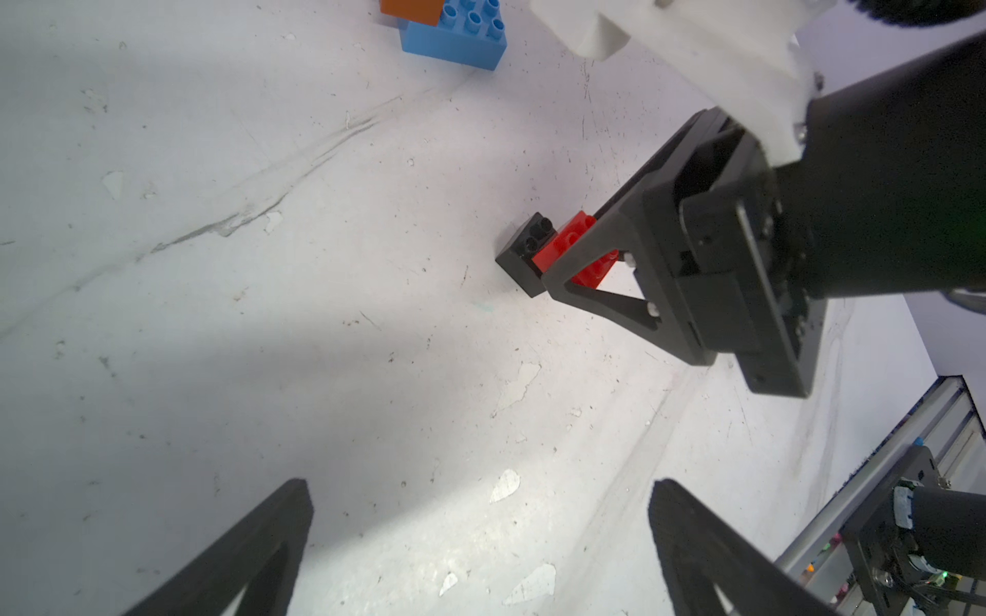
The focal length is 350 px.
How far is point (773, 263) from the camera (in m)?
0.090
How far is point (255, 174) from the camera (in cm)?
15.9
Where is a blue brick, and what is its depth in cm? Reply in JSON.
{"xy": [453, 45], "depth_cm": 21.2}
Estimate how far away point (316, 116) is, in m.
0.177
